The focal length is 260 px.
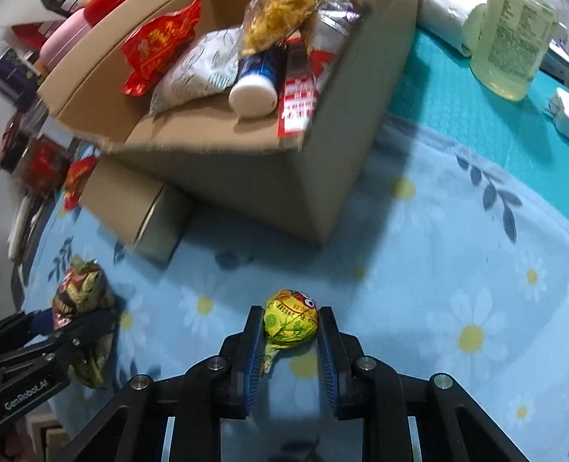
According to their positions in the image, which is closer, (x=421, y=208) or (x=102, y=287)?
(x=421, y=208)

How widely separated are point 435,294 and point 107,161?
0.238 metres

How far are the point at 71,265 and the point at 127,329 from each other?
69 millimetres

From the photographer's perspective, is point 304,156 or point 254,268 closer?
point 304,156

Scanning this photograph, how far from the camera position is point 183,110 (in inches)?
8.09

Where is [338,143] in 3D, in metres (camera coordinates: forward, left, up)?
(0.084, -0.019, 0.031)

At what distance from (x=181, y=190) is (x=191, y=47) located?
0.140 m

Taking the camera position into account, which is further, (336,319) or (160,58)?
(160,58)

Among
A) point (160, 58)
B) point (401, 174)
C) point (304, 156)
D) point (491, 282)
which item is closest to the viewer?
point (304, 156)

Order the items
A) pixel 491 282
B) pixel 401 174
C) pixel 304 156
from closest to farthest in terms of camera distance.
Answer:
1. pixel 304 156
2. pixel 491 282
3. pixel 401 174

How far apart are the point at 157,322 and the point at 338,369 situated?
0.130 m

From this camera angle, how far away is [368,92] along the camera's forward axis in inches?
3.66

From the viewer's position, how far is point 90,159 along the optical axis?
0.200 metres

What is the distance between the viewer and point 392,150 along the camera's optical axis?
0.146 meters

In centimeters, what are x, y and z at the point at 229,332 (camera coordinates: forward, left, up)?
(13.4, 3.1, -5.7)

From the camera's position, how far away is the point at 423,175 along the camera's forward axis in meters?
0.135

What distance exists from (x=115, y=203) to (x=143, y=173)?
0.100ft

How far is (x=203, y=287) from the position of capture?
147mm

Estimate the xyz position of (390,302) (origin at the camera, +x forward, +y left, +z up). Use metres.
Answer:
(0.118, -0.054, -0.036)

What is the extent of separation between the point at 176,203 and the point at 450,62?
0.856 ft

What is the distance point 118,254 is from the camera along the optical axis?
17.5 cm

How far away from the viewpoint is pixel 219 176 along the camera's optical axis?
0.286 ft

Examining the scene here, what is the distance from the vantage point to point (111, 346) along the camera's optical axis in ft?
0.497
